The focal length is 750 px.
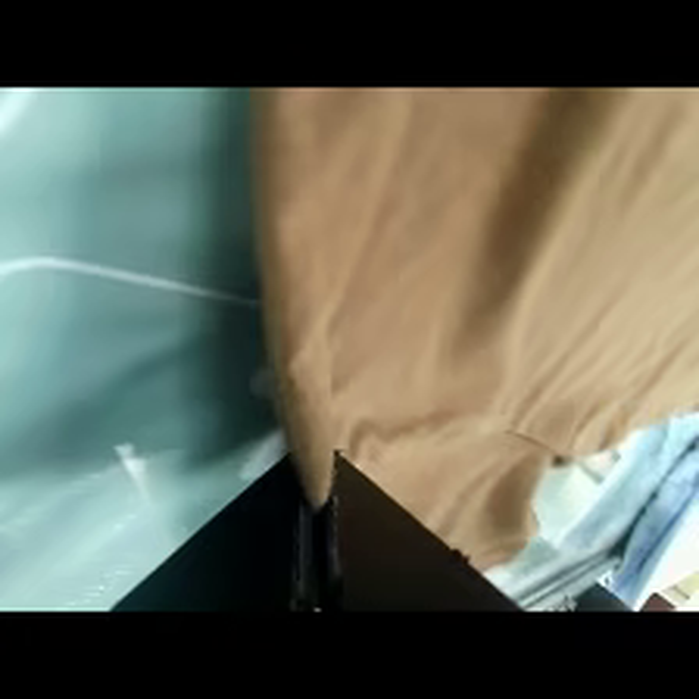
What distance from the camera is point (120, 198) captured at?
11.5cm

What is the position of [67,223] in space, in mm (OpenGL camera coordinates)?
(-38, 20, -111)

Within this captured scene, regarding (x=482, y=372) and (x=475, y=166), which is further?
(x=482, y=372)

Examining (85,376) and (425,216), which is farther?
(425,216)

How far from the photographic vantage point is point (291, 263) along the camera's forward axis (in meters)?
0.15

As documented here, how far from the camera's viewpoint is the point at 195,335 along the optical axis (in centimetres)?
14.2

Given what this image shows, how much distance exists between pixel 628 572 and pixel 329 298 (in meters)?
0.83

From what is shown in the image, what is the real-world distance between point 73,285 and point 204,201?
26 millimetres

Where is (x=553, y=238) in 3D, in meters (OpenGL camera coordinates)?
(0.065, 0.035, -0.215)

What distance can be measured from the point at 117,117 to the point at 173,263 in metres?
0.03

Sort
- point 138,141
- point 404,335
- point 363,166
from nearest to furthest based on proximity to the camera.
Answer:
1. point 138,141
2. point 363,166
3. point 404,335

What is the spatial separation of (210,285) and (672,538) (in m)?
0.85

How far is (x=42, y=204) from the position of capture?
10.6 cm

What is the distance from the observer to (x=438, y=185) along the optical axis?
0.17 meters

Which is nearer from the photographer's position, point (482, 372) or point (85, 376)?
point (85, 376)

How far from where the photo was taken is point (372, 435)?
0.709 ft

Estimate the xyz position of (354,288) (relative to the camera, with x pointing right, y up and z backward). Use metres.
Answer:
(0.006, 0.017, -0.172)

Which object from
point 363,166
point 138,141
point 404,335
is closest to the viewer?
point 138,141

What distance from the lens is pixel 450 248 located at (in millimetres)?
190

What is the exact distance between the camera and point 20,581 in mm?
148

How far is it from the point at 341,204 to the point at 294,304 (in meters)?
0.02

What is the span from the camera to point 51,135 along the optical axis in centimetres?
10.1

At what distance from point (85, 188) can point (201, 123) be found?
0.02m
